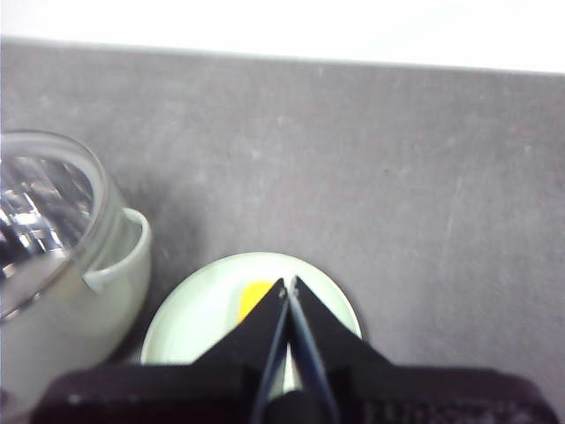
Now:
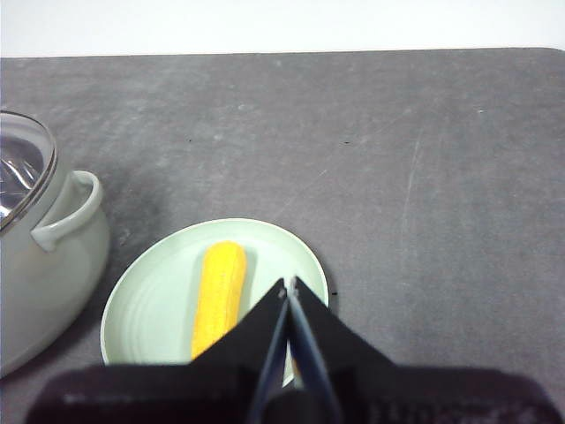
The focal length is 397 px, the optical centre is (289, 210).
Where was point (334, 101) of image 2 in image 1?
[375, 121]
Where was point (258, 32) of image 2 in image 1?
[302, 36]
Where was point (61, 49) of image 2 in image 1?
[101, 36]
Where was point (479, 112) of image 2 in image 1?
[527, 150]
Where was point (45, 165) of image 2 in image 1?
[97, 202]
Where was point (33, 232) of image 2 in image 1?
[85, 276]
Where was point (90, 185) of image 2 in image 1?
[139, 224]
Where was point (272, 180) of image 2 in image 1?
[309, 208]
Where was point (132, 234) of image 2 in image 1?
[170, 255]
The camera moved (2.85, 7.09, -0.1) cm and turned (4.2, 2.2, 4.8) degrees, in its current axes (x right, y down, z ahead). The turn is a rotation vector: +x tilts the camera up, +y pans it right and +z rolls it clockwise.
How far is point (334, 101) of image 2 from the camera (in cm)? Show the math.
Match in image 1: (375, 121)
Lens distortion: small
Without the rotation = (375, 121) rotated by (-4.2, -2.2, -4.8) degrees = (352, 146)
Disparity in y = 146 - 101 = 45 px
Pixels from centre = 146 - 210 = -64 px
Depth = (focal length × move down - pixels from centre × move ahead) / disparity = (397 × 7.09 - (-64) × (-0.1)) / 45 = (2814.73 - 6.4) / 45 = 2808.33 / 45 = 62.4 cm
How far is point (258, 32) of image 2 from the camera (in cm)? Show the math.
Match in image 1: (302, 36)
Lens distortion: small
Without the rotation = (302, 36) rotated by (-4.2, -2.2, -4.8) degrees = (274, 70)
Disparity in y = 70 - 32 = 38 px
Pixels from centre = 70 - 210 = -140 px
Depth = (focal length × move down - pixels from centre × move ahead) / disparity = (397 × 7.09 - (-140) × (-0.1)) / 38 = (2814.73 - 14) / 38 = 2800.73 / 38 = 73.7 cm
